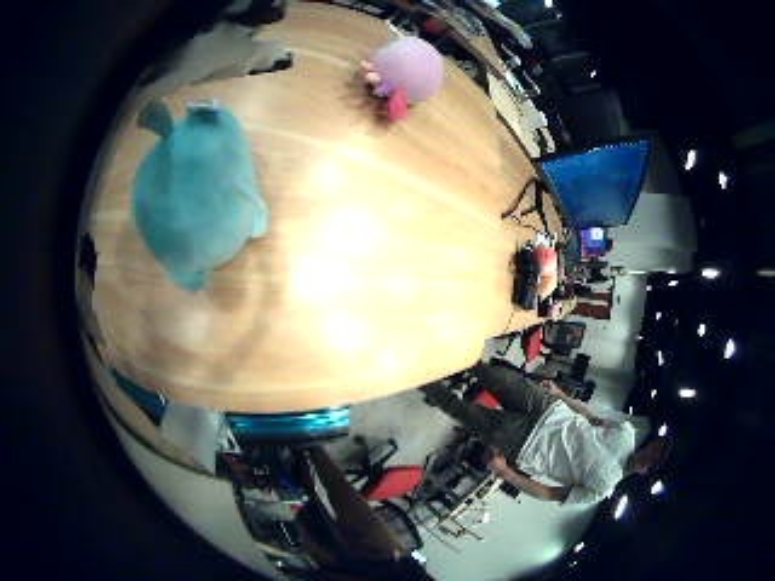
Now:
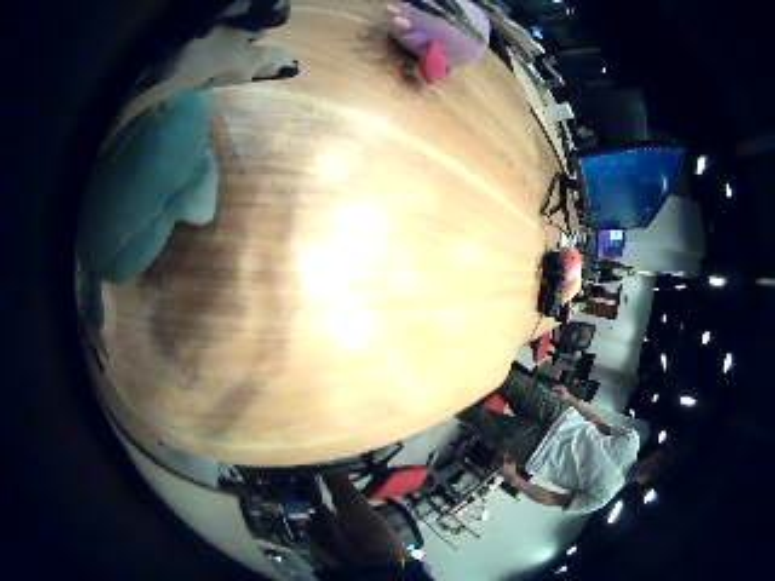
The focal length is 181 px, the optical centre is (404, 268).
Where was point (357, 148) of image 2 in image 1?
[344, 174]
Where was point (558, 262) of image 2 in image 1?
[528, 258]
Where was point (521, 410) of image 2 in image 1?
[510, 405]
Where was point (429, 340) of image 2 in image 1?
[398, 307]
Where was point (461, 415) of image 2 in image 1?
[452, 412]
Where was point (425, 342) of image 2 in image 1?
[394, 308]
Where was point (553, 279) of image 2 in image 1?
[526, 274]
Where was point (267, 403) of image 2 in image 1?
[276, 348]
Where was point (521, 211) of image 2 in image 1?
[484, 216]
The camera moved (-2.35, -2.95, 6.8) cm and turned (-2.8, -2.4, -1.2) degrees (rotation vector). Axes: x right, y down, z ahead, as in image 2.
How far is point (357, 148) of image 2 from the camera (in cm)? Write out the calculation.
Same point in image 1: (344, 174)
Lens distortion: too large to triangulate
Depth by eye ≈ 11.1 cm
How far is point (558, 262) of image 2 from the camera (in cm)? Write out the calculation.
Same point in image 1: (528, 258)
Lens distortion: too large to triangulate
Depth by eye ≈ 42.5 cm
